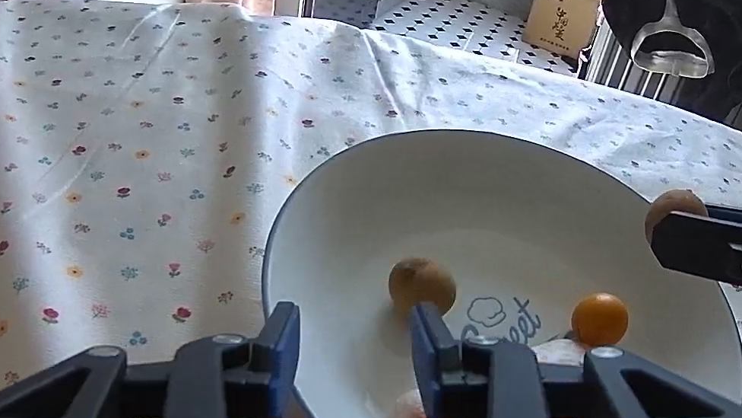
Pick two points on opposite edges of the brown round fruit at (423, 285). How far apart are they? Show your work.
Physical size ≈ 2.7 cm
Edge pixels: (389, 288), (456, 284)
Apparent size = sqrt((456 - 389)^2 + (288 - 284)^2) = 67 px
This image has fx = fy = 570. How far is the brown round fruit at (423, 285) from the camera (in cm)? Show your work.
Depth = focal length * physical size / apparent size = 570 * 2.7 / 67 = 23.0 cm
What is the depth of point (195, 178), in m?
0.283
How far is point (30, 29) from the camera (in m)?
0.383
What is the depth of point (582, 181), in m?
0.277
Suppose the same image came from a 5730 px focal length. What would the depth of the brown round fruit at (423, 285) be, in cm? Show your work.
Depth = focal length * physical size / apparent size = 5730 * 2.7 / 67 = 230.9 cm
